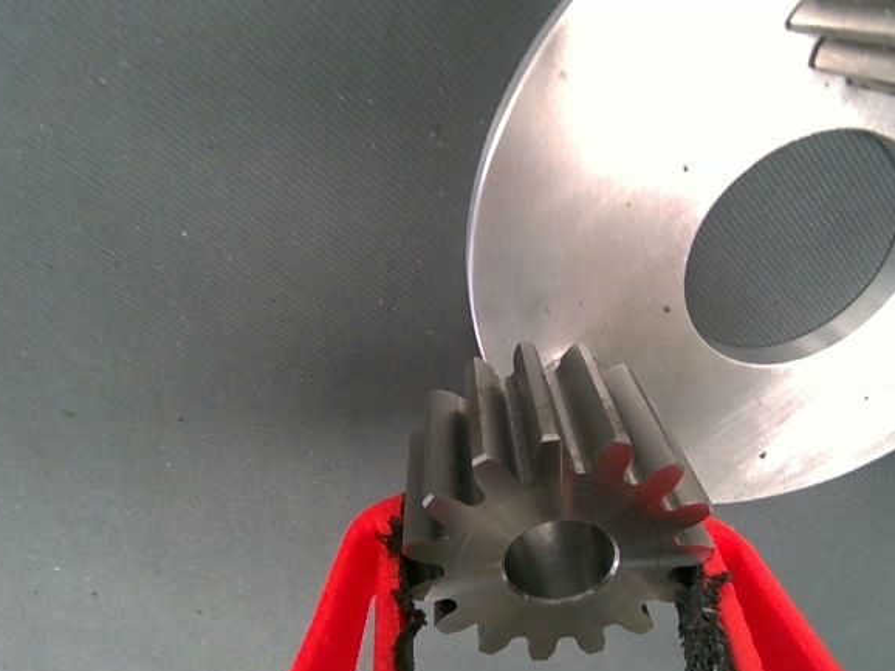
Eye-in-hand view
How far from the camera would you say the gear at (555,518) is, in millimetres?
76

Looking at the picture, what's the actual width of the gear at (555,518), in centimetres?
3.9

